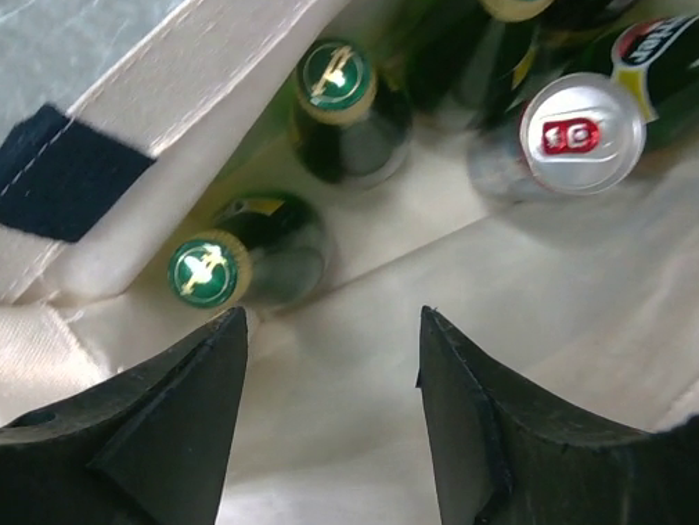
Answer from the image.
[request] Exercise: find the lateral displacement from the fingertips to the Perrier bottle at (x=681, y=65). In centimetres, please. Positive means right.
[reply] 14.1
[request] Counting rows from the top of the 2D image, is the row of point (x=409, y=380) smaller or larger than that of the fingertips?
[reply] Larger
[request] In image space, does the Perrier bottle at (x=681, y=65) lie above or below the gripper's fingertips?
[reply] Above
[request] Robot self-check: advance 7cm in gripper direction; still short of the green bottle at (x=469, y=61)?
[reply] Yes
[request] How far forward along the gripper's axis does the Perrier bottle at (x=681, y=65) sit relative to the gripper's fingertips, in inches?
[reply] 4.7
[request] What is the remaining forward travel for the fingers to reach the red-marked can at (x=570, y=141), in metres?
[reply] 0.104
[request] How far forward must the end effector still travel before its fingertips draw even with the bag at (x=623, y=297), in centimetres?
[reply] 3.6
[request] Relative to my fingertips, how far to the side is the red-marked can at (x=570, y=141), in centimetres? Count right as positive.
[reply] 9.9
